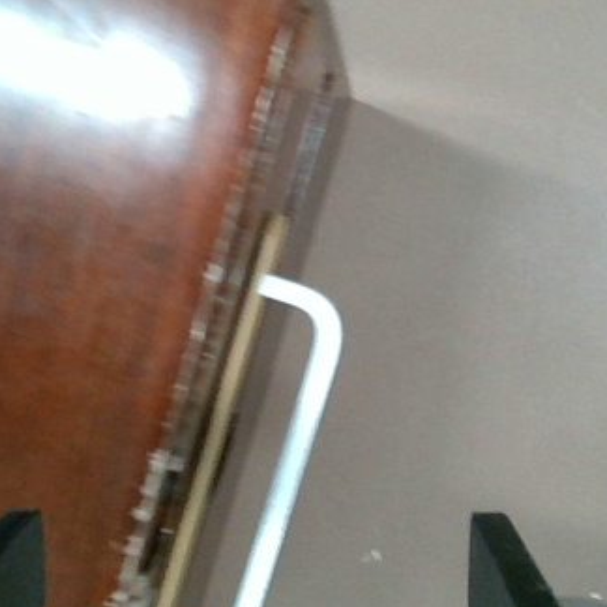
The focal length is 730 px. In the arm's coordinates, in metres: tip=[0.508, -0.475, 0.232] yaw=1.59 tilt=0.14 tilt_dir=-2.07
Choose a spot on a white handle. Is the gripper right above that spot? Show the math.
White handle: pixel (319, 384)
Going straight down, the gripper lands at: (303, 450)
Gap right in the image ≈ 0.006 m
Gap up in the image ≈ 0.024 m
Image right, in the arm's axes = (cos(yaw), sin(yaw)) = (cos(1.59), sin(1.59)) = (-0.019, 1.000)
Image up, in the arm's axes = (-sin(yaw), cos(yaw)) = (-1.000, -0.019)
Move = gap right × image right + gap up × image up = 0.006 × (-0.019, 1.000) + 0.024 × (-1.000, -0.019) = (-0.024, 0.006) m
Goal = tip + move = (0.508, -0.475) + (-0.024, 0.006) = (0.484, -0.469) m
Length of the move = √((-0.024)² + 0.006²) = 0.025 m
Lined up (within 0.02 m)? 0.025 ≥ 0.02, so no
